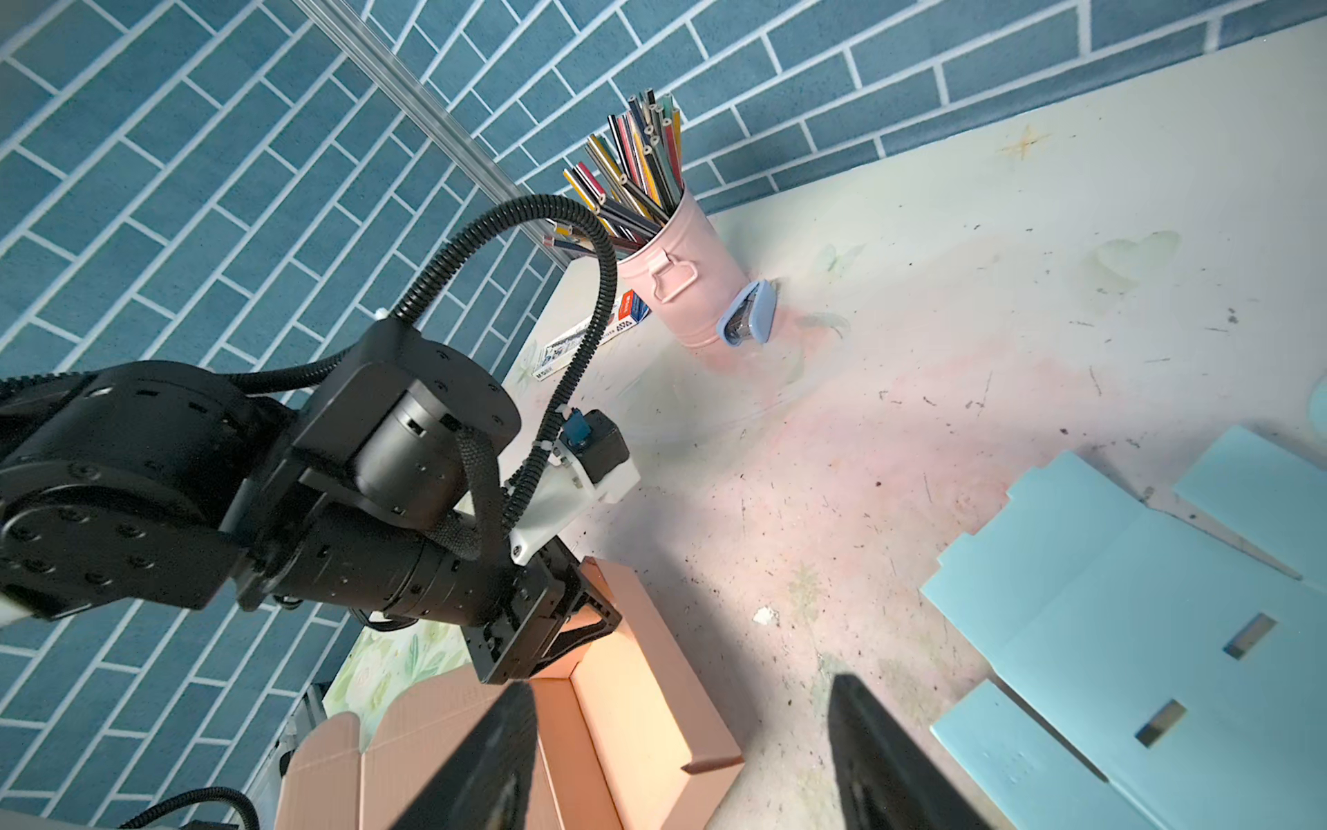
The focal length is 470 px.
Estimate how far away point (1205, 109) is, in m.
0.284
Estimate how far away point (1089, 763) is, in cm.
17.9
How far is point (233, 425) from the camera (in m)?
0.188
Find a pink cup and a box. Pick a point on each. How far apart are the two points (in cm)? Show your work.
Pink cup: at (684, 272), depth ~ 40.8 cm
Box: at (638, 759), depth ~ 28.9 cm
Offset across the image ~ 32.1 cm
Depth offset = 40.8 - 28.9 = 11.9 cm
Distance = sqrt(offset across the image**2 + depth offset**2) = sqrt(32.1**2 + 11.9**2) = 34.2 cm
